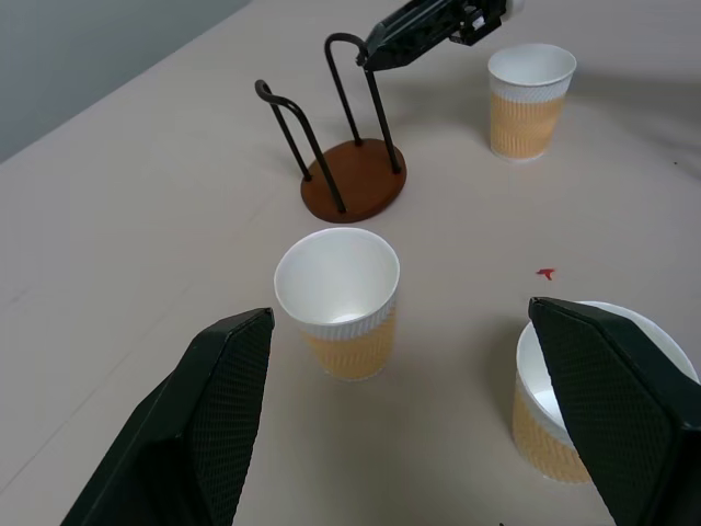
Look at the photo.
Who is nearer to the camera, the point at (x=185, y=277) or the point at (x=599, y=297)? The point at (x=599, y=297)
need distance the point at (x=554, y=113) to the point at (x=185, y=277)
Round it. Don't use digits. Thirty-four centimetres
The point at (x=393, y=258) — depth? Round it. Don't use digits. Twenty-four centimetres
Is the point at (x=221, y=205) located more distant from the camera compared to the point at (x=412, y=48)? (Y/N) Y
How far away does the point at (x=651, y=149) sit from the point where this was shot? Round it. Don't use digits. Thirty-eight centimetres
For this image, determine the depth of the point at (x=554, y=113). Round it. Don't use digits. Thirty-six centimetres
